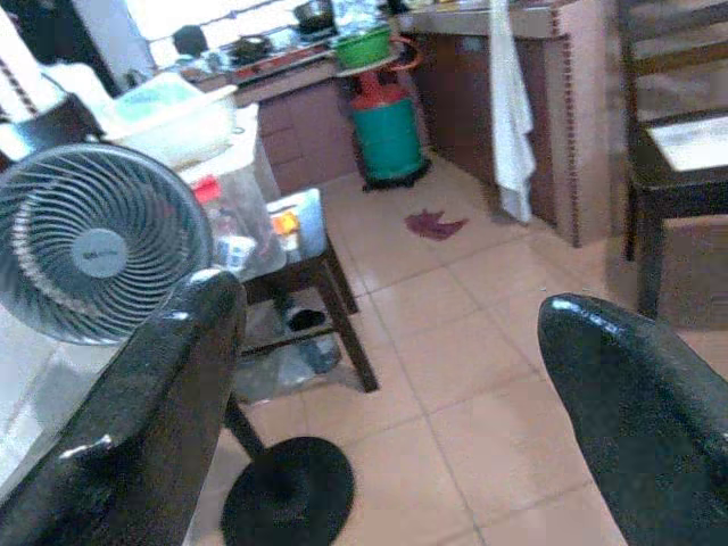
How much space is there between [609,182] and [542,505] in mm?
907

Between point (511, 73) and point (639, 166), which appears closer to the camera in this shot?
point (639, 166)

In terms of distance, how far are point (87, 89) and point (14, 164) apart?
66.9 centimetres

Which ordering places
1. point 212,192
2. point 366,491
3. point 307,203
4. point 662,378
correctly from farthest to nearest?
point 307,203
point 366,491
point 212,192
point 662,378

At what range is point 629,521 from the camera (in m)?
0.075

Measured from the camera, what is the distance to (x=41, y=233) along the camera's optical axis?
54.0 cm

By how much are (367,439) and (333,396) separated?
18.0 centimetres

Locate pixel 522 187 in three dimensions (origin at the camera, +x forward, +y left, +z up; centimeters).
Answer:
(146.4, -50.2, 27.5)

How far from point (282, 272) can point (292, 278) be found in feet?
0.084

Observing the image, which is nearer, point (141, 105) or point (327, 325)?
point (141, 105)

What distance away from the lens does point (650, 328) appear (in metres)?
0.074

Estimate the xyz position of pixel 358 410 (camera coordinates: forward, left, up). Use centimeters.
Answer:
(110.9, 1.9, -33.5)

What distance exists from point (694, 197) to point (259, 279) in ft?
2.739

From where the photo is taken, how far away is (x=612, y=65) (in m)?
1.140

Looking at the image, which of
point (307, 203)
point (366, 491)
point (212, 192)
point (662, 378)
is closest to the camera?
point (662, 378)

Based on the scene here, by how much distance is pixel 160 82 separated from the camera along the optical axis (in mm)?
860

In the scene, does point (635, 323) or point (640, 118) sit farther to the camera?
point (640, 118)

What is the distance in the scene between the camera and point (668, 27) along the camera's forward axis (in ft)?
3.233

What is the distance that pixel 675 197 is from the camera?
82.5 centimetres

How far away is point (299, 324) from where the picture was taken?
47.42 inches

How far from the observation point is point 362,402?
1130 millimetres

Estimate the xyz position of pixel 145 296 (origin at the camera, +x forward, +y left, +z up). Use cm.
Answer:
(58.0, 28.3, -3.0)

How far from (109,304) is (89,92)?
72.6 cm
